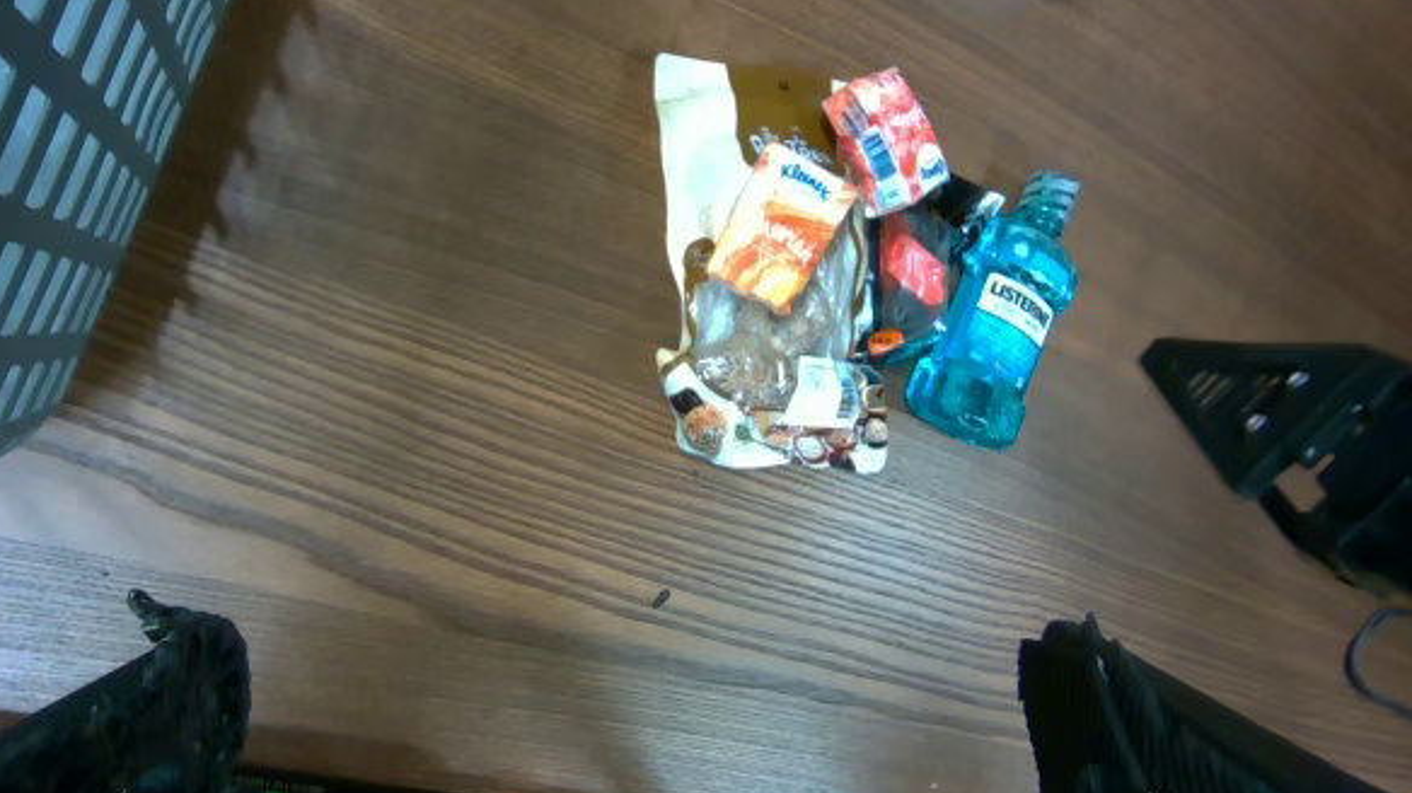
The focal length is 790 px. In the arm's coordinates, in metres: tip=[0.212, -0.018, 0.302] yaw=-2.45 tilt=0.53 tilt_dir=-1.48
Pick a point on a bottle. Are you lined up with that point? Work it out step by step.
Bottle: at (968, 385)
Going straight down, the gripper lands at: (440, 437)
Error right in the picture: about 0.302 m
Error up in the picture: about 0.028 m
Picture right, in the arm's axes = (cos(yaw), sin(yaw)) = (cos(-2.45), sin(-2.45)) = (-0.770, -0.638)
Picture up, in the arm's axes = (-sin(yaw), cos(yaw)) = (0.638, -0.770)
Move = error right * picture right + error up * picture up = 0.302 * (-0.770, -0.638) + 0.028 * (0.638, -0.770) = (-0.215, -0.214) m
New position = tip + move = (0.212, -0.018) + (-0.215, -0.214) = (-0.003, -0.232) m
Distance to move = sqrt((-0.215)^2 + (-0.214)^2) = 0.303 m
Lined up (within 0.02 m)? 0.303 >= 0.02, so no
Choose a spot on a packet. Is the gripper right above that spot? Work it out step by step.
Packet: at (774, 400)
Going straight down, the gripper lands at: (440, 437)
Error right in the picture: about 0.177 m
Error up in the picture: about 0.019 m
Picture right, in the arm's axes = (cos(yaw), sin(yaw)) = (cos(-2.45), sin(-2.45)) = (-0.770, -0.638)
Picture up, in the arm's axes = (-sin(yaw), cos(yaw)) = (0.638, -0.770)
Move = error right * picture right + error up * picture up = 0.177 * (-0.770, -0.638) + 0.019 * (0.638, -0.770) = (-0.124, -0.128) m
New position = tip + move = (0.212, -0.018) + (-0.124, -0.128) = (0.088, -0.146) m
Distance to move = sqrt((-0.124)^2 + (-0.128)^2) = 0.178 m
Lined up (within 0.02 m)? 0.178 >= 0.02, so no
